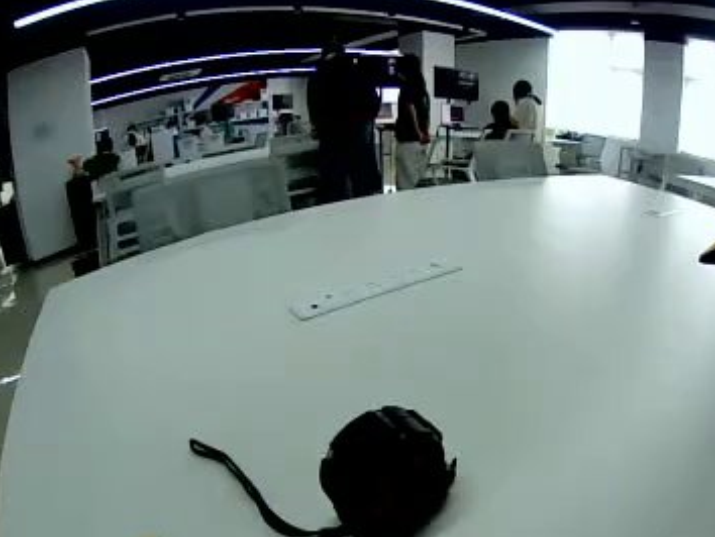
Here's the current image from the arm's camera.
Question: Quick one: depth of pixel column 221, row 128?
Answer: 558.8 cm

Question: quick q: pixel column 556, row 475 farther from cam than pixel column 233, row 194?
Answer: no

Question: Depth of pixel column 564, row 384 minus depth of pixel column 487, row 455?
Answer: 7.8 cm

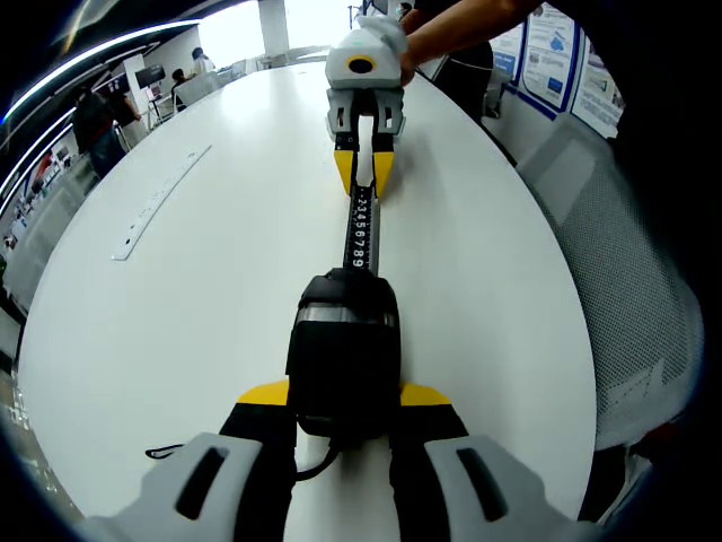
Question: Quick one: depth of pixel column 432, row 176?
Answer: 28.0 cm

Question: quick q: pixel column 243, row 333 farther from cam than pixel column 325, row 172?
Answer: no

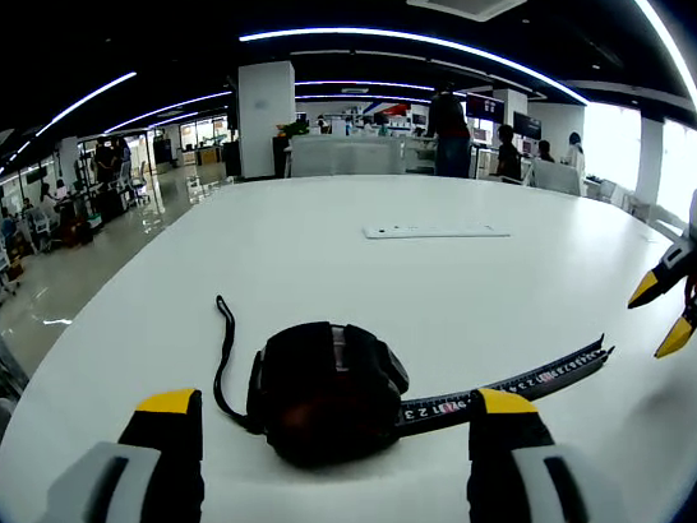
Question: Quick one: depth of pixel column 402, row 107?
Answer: 535.4 cm

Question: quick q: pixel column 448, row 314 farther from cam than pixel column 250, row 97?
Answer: no

